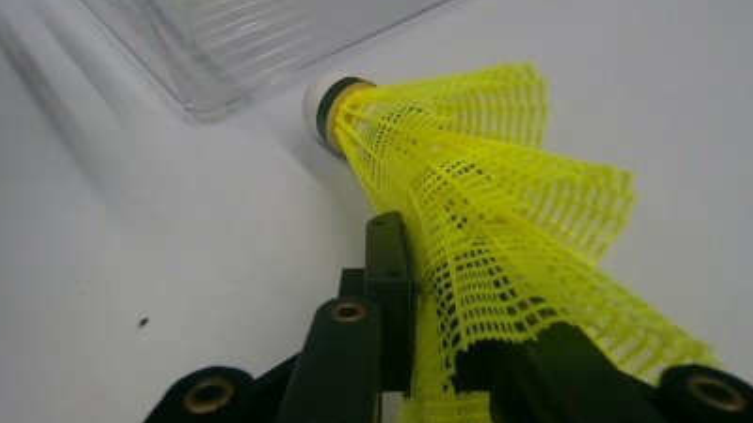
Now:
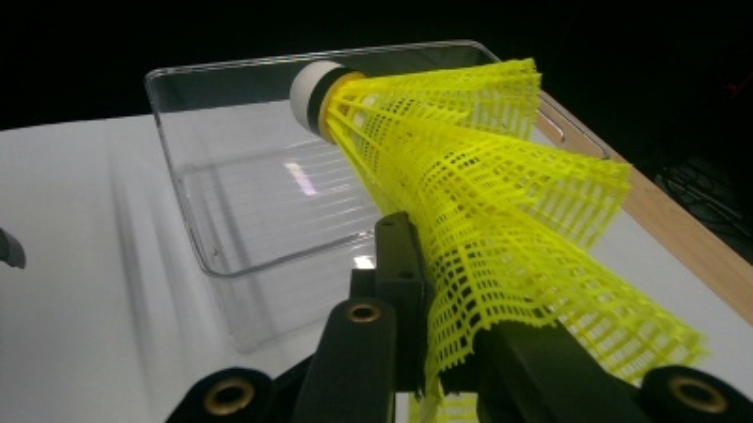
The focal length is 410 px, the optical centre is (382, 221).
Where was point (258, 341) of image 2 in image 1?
[228, 106]
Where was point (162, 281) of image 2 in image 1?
[79, 78]
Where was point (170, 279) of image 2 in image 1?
[89, 74]
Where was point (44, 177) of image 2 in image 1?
out of view
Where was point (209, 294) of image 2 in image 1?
[148, 79]
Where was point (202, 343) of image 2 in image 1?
[153, 123]
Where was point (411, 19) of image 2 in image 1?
out of view
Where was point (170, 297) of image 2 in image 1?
[95, 91]
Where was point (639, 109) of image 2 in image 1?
out of view
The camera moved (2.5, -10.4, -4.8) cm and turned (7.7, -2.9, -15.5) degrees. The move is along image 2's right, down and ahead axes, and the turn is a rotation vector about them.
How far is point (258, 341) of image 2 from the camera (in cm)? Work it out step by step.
Same point in image 1: (228, 106)
Lens distortion: small
Corrected for the turn = (228, 106) rotated by (-7.7, 2.9, 15.5) degrees = (283, 132)
Disparity in y = 132 − 341 = -209 px
Pixels from centre = 132 − 221 = -89 px
Depth = (focal length × move down − pixels from centre × move ahead) ÷ disparity = (410 × (-10.4) − (-89) × (-4.8)) ÷ (-209) = (-4264 − 427.2) ÷ (-209) = -4691.2 ÷ (-209) = 22.4 cm
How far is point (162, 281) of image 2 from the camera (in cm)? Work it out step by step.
Same point in image 1: (79, 78)
Lens distortion: small
Corrected for the turn = (79, 78) rotated by (-7.7, 2.9, 15.5) degrees = (161, 74)
Disparity in y = 74 − 281 = -207 px
Pixels from centre = 74 − 221 = -147 px
Depth = (focal length × move down − pixels from centre × move ahead) ÷ disparity = (410 × (-10.4) − (-147) × (-4.8)) ÷ (-207) = (-4264 − 705.6) ÷ (-207) = -4969.6 ÷ (-207) = 24.0 cm
